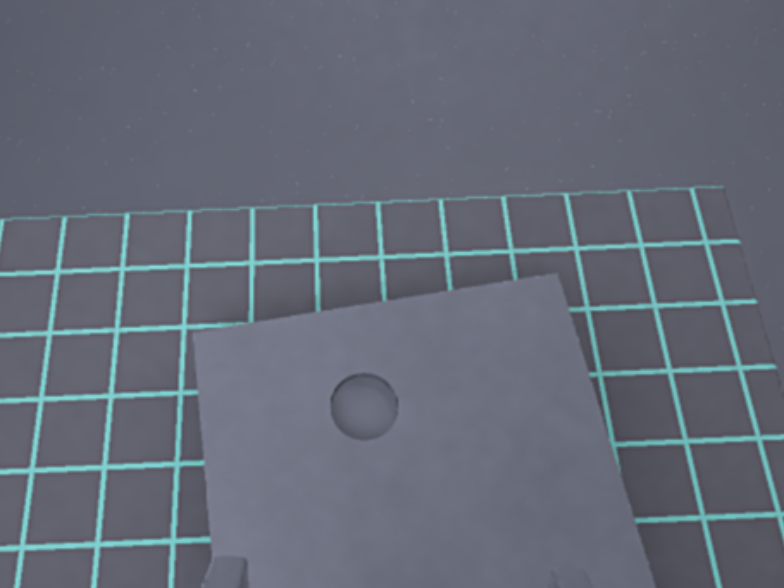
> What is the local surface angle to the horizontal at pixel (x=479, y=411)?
0°
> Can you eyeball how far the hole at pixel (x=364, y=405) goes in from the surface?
6mm
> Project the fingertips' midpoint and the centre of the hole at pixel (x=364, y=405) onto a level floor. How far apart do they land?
70mm
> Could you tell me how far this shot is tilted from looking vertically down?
23°
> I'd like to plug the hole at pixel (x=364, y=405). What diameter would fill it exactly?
29mm
